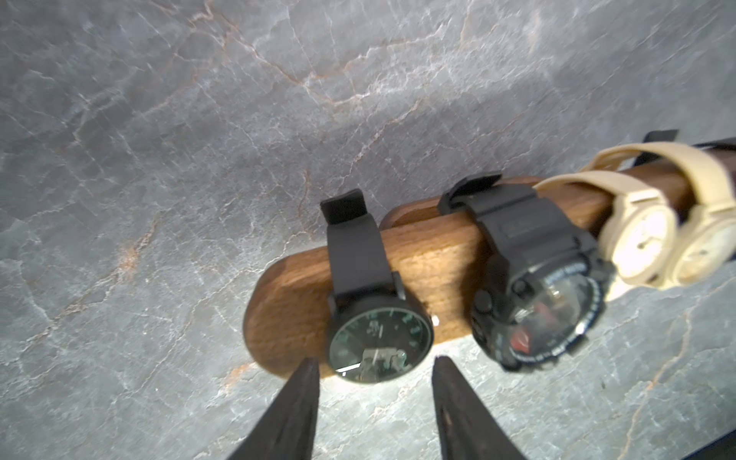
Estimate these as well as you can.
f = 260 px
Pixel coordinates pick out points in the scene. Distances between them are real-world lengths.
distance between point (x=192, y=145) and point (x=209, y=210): 4 centimetres
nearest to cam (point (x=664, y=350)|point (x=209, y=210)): Point (x=209, y=210)
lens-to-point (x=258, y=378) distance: 19 centimetres
